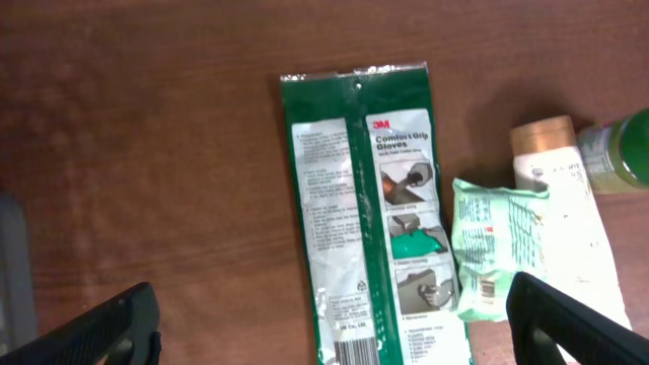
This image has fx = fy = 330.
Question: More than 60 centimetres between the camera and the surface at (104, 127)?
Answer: no

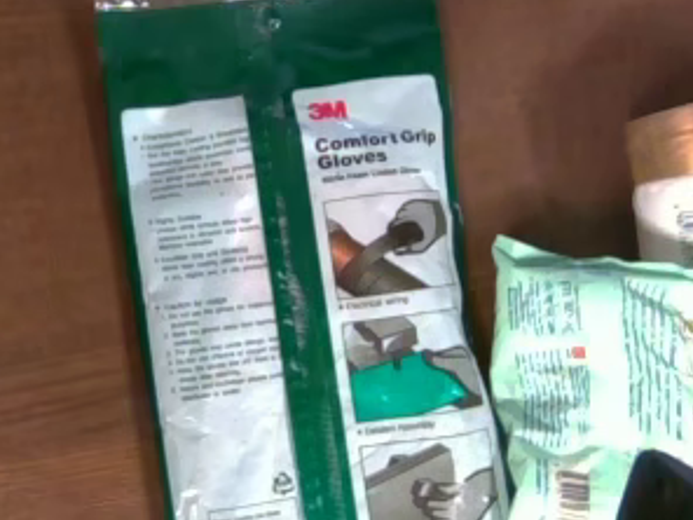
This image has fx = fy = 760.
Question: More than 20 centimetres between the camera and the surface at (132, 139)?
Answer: yes

